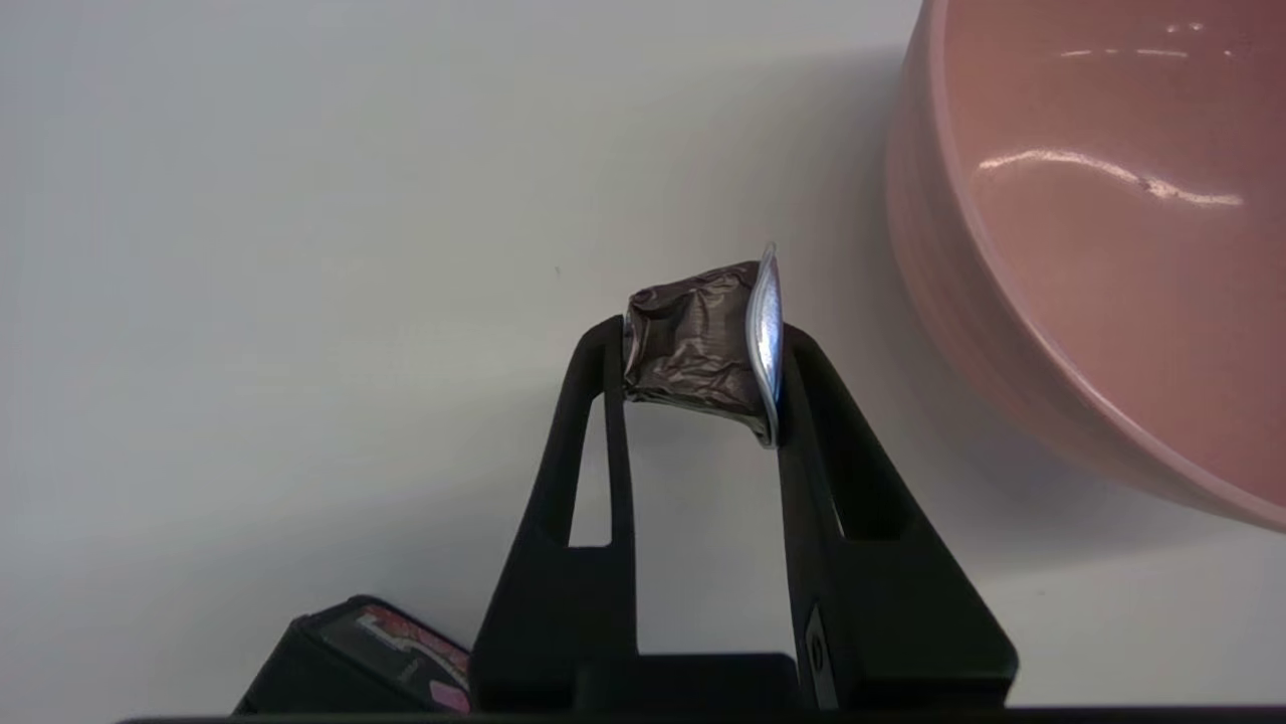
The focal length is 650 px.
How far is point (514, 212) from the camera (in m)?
0.185
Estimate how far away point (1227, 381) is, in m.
0.162
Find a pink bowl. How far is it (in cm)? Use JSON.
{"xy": [1106, 231], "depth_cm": 18.2}
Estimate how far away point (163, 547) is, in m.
0.160
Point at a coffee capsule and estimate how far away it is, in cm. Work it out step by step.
Location: (693, 348)
Edges: (623, 343), (781, 346)
Size in pixels = sqrt((781 - 623)^2 + (346 - 343)^2) = 158 px
Actual size ≈ 2.6 cm
Depth = focal length * actual size / size in pixels = 650 * 2.6 / 158 = 10.7 cm
